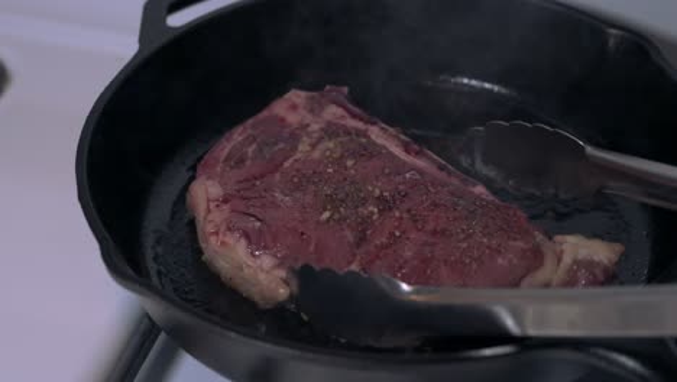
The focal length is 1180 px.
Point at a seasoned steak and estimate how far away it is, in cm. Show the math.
Position in the image: (362, 209)
Edges: (197, 174), (618, 256)
Size in pixels = sqrt((618 - 197)^2 + (256 - 174)^2) = 429 px
True size: about 21.0 cm
Distance = focal length * true size / size in pixels = 1180 * 21.0 / 429 = 57.8 cm
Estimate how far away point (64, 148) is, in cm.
66.3
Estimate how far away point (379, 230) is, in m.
0.566
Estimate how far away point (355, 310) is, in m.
0.514
